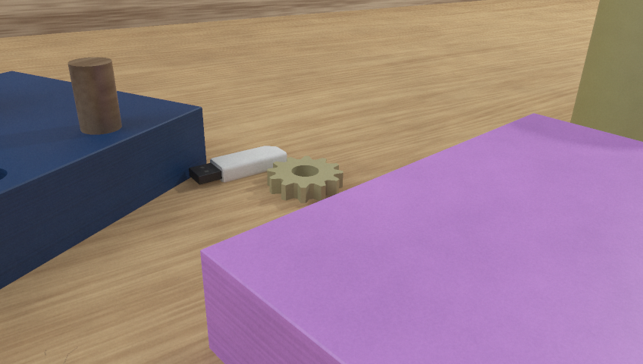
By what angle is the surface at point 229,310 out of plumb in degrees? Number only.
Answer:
0
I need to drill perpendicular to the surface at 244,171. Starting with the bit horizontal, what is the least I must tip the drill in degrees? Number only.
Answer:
0
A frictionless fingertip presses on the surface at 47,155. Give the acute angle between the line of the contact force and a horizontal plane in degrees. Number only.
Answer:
90
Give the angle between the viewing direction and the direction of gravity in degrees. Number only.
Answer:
64
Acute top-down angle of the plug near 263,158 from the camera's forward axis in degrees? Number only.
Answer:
54
